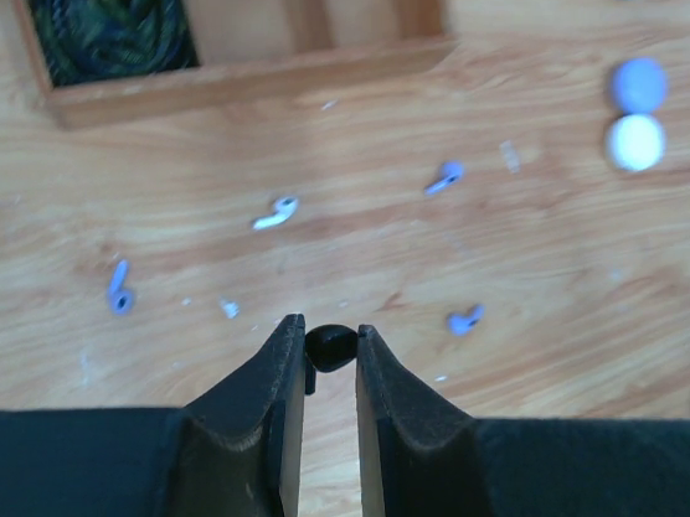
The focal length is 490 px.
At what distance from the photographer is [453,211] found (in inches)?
14.88

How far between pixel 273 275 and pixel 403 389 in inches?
9.62

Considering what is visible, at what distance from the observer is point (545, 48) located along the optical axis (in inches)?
16.47

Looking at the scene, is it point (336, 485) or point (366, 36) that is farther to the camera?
point (366, 36)

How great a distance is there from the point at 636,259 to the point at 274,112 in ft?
1.119

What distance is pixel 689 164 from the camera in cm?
46.7

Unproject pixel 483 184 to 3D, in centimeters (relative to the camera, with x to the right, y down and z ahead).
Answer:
(11.0, -5.9, 38.9)

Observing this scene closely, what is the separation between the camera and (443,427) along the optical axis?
73 mm

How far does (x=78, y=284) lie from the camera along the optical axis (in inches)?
11.36

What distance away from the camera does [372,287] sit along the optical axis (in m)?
0.352

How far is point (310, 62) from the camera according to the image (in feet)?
0.975

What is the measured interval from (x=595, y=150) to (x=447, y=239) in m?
0.170

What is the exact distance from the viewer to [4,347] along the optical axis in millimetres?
273

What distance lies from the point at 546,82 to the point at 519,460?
44.7cm

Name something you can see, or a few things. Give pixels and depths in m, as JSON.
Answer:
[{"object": "black earbud", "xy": [328, 350], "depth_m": 0.142}, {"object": "wooden tray", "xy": [240, 83], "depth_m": 0.295}, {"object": "table", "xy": [573, 394], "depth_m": 0.406}, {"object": "white bud", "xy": [277, 213], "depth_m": 0.328}, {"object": "round pucks", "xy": [636, 143], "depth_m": 0.420}]

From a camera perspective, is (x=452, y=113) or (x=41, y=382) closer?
(x=41, y=382)

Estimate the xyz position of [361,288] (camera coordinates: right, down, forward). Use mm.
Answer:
(12, 21, 349)

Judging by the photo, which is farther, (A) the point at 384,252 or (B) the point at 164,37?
(A) the point at 384,252
